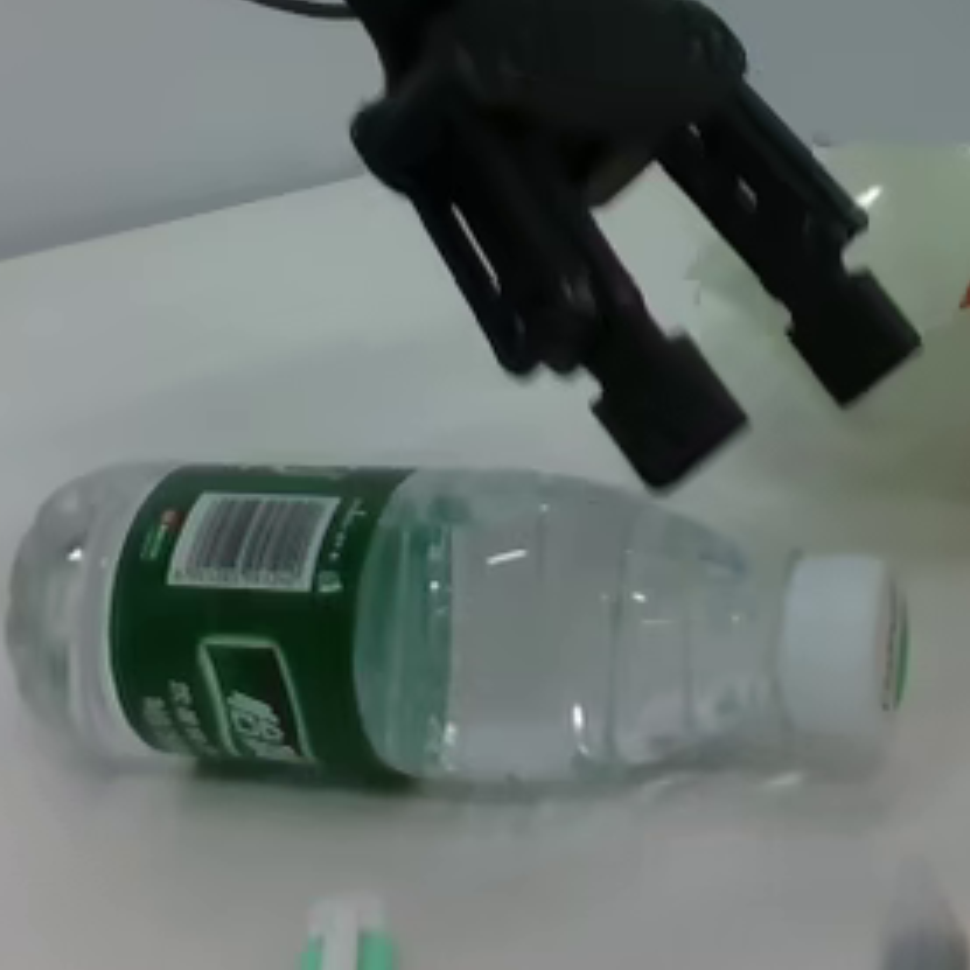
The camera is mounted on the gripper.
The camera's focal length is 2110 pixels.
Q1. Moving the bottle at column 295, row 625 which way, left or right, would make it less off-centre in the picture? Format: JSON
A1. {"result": "right"}

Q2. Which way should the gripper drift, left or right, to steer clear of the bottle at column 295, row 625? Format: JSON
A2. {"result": "right"}

